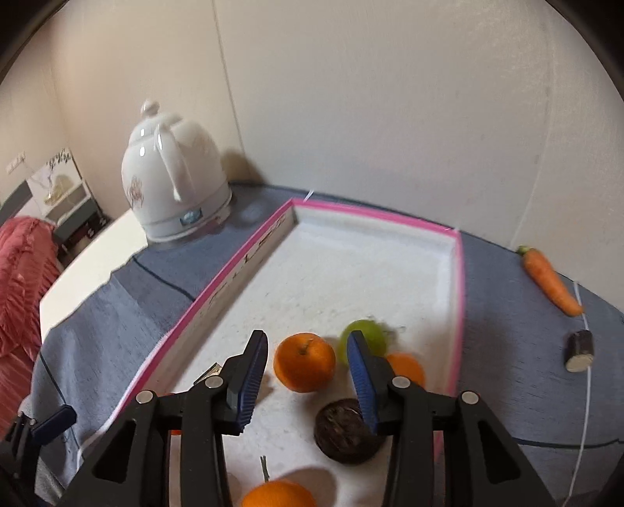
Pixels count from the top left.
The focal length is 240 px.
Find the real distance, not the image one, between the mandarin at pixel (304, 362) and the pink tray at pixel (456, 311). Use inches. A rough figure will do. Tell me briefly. Around 4 inches.
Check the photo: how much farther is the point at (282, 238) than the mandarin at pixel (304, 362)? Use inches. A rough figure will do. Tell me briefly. It's 5 inches farther away.
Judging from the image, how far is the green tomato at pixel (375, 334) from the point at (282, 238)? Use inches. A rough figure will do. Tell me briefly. It's about 6 inches.
